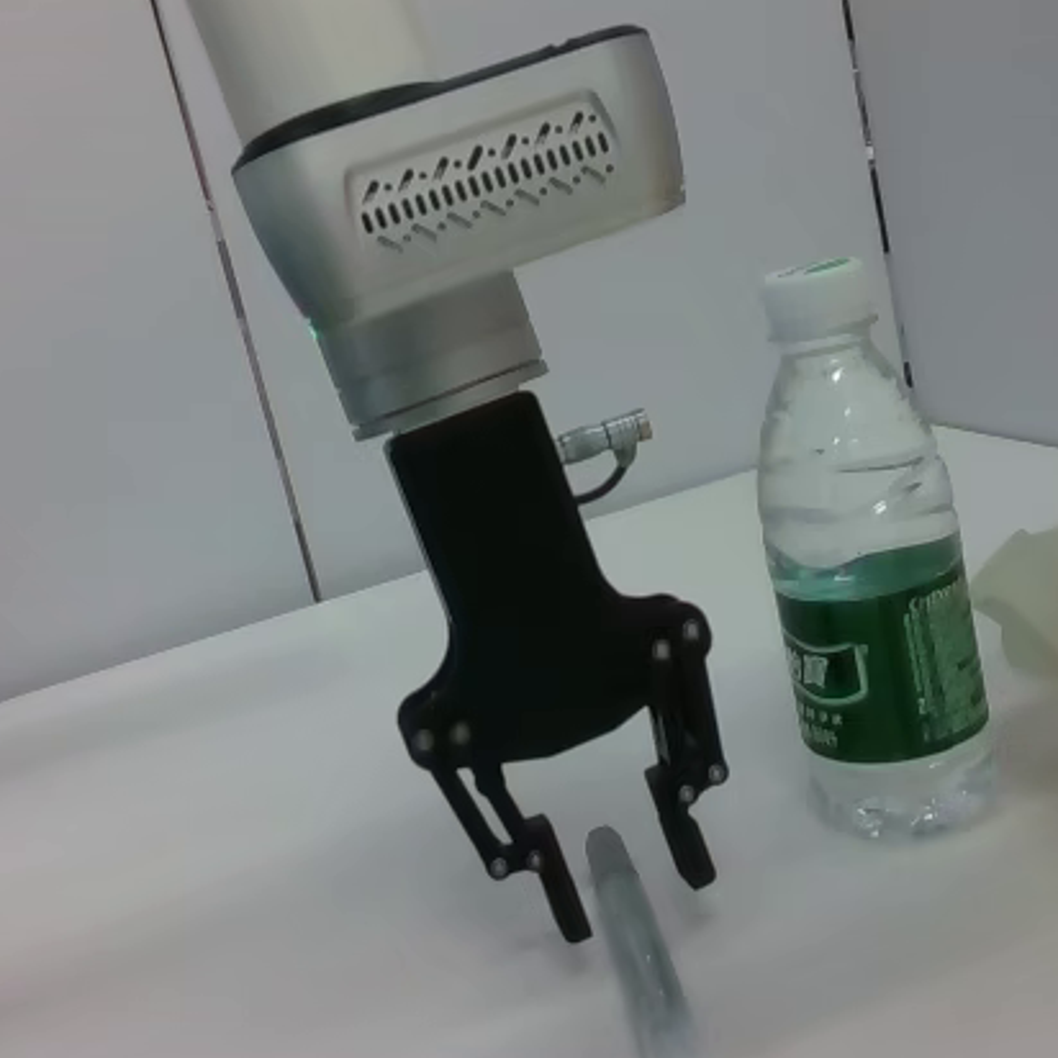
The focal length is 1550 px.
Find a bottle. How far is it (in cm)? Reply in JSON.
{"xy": [861, 525], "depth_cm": 46.6}
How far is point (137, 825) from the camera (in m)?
0.633
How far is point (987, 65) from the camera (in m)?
0.854
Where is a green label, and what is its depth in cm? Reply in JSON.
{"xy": [884, 668], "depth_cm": 47.2}
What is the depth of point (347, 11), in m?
0.379
